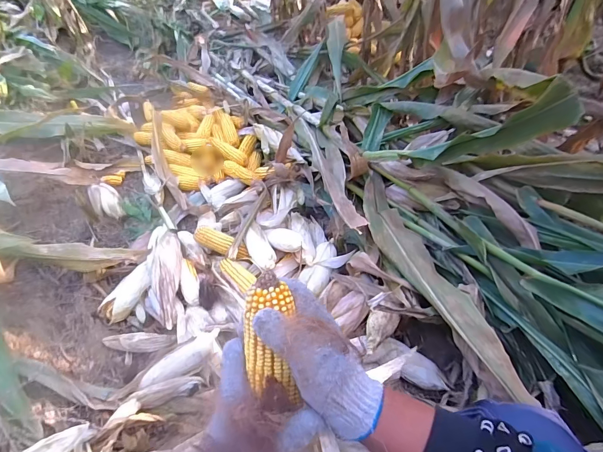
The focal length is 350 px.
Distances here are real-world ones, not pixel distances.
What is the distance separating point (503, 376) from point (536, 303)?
19.3 cm

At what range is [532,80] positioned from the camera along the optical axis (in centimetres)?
70.7

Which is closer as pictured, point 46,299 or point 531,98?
point 531,98

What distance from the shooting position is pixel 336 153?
1145 millimetres

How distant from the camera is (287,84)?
60.09 inches

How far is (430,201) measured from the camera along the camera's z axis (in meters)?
0.928

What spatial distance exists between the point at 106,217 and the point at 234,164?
49.1 cm

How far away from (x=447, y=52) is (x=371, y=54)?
0.682 metres

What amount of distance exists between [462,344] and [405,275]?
0.193 m

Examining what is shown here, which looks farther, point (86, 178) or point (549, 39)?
point (86, 178)

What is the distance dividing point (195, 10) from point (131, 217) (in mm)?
1914

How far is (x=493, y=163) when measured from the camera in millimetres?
855

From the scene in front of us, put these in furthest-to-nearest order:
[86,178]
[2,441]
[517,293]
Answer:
[86,178] > [517,293] > [2,441]

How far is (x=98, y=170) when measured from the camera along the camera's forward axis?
1.376 metres

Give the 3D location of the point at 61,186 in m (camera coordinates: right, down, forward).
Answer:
(-0.942, -0.153, 1.366)

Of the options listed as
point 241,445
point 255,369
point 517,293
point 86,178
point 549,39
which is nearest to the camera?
point 241,445

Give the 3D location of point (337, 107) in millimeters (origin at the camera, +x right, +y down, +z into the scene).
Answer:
(130, -425, 1250)

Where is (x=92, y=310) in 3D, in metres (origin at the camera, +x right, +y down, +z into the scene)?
(-0.591, 0.239, 0.982)

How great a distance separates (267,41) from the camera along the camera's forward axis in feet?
5.271

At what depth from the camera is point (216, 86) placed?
1675 mm

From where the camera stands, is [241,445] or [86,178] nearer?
[241,445]

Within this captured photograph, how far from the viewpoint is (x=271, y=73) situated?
5.587 ft

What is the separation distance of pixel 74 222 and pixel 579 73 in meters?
2.117
